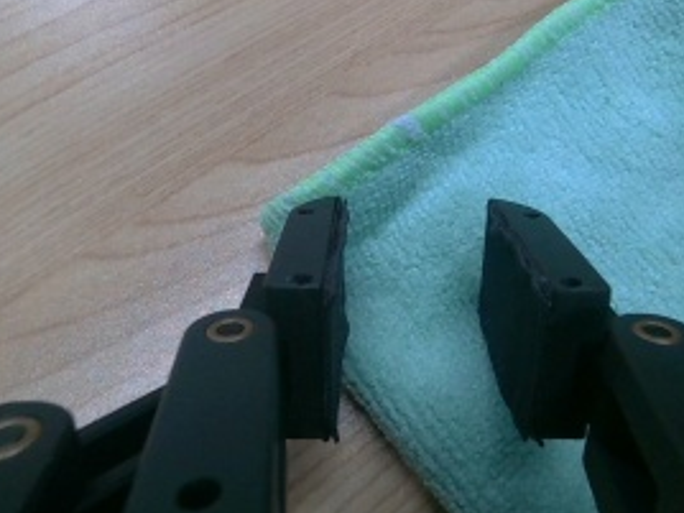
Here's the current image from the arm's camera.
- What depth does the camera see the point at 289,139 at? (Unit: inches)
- It's roughly 4.9 in from the lens.
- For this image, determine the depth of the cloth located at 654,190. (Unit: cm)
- Estimated at 11.4 cm.
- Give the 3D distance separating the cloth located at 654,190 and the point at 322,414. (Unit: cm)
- About 8.6 cm apart.
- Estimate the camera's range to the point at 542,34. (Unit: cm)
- About 12.8 cm.
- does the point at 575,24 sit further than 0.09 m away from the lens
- Yes.
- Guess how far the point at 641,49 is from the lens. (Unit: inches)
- I'd estimate 5.2 in.
